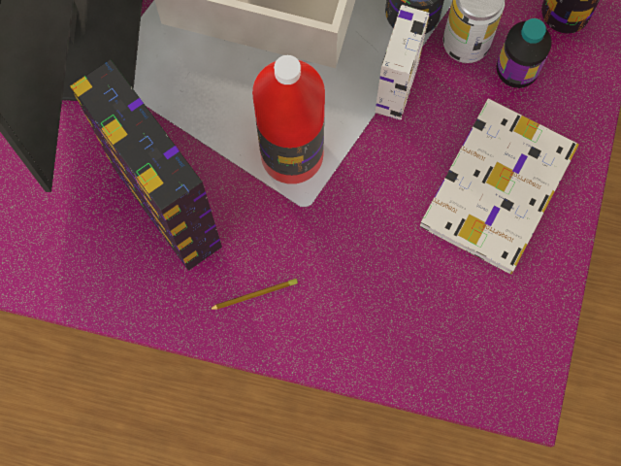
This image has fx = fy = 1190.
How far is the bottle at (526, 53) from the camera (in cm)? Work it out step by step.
Real span: about 5.9 cm
Opposite edges: (504, 45), (545, 60)
Apparent span = sqrt((545 - 504)^2 + (60 - 45)^2) = 44 px
Depth = focal length * real span / apparent span = 1190 * 5.9 / 44 = 159.6 cm
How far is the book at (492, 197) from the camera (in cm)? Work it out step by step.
Real span: about 20.8 cm
Opposite edges: (465, 249), (532, 121)
Apparent span = sqrt((532 - 465)^2 + (249 - 121)^2) = 144 px
Depth = focal length * real span / apparent span = 1190 * 20.8 / 144 = 171.9 cm
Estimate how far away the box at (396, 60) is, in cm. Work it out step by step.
Real span: about 4.5 cm
Opposite edges: (384, 57), (416, 67)
Apparent span = sqrt((416 - 384)^2 + (67 - 57)^2) = 34 px
Depth = focal length * real span / apparent span = 1190 * 4.5 / 34 = 157.5 cm
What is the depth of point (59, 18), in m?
1.564
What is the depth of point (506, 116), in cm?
165.9
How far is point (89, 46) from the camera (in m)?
1.697
